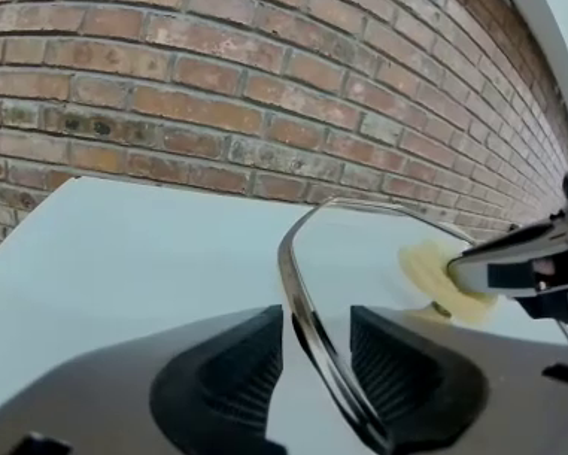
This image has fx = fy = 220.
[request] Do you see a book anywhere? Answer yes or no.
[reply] No
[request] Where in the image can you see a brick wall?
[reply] (x=142, y=70)
